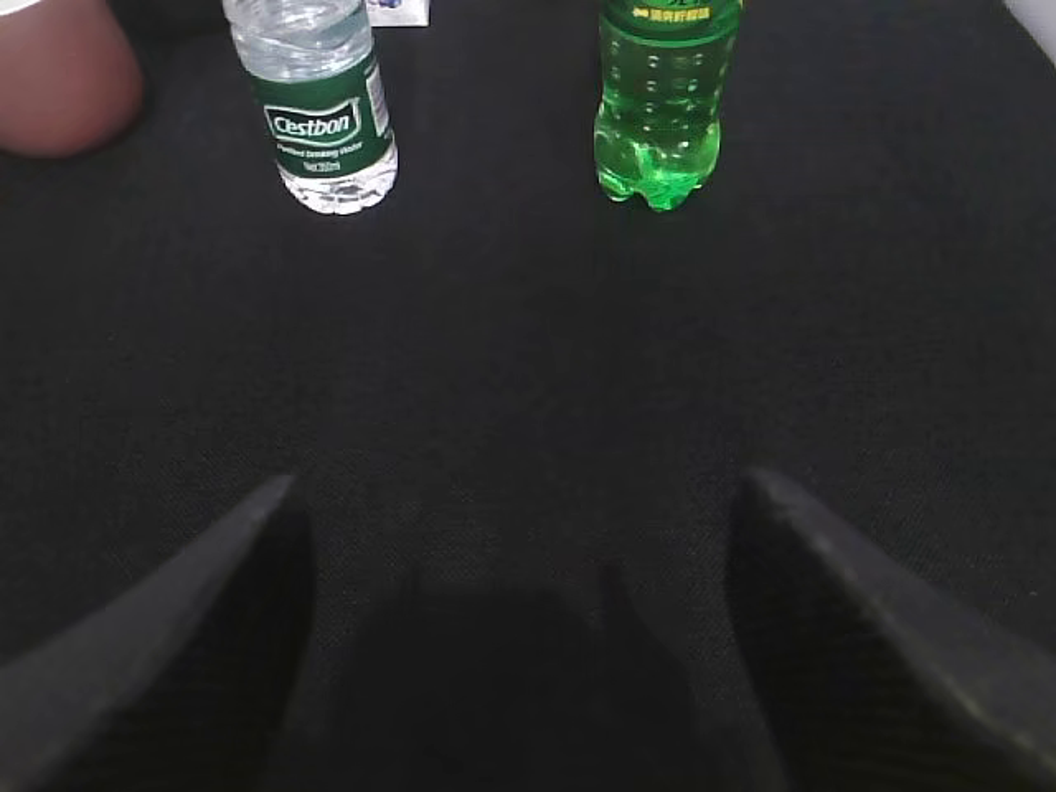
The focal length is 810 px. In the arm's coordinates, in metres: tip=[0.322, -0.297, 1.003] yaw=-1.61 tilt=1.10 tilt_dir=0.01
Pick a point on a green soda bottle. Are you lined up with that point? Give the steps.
Green soda bottle: at (665, 48)
Going straight down, the gripper lands at: (565, 778)
Offset right in the image ≈ 0.054 m
Offset up in the image ≈ 0.243 m
Image right, in the arm's axes = (cos(yaw), sin(yaw)) = (cos(-1.61), sin(-1.61)) = (-0.039, -0.999)
Image up, in the arm's axes = (-sin(yaw), cos(yaw)) = (0.999, -0.039)
Move = offset right × image right + offset up × image up = 0.054 × (-0.039, -0.999) + 0.243 × (0.999, -0.039) = (0.241, -0.063) m
Target = tip + move = (0.322, -0.297) + (0.241, -0.063) = (0.563, -0.360) m
Distance to move = √(0.241² + (-0.063)²) = 0.249 m
Lined up (within 0.02 m)? 0.249 ≥ 0.02, so no
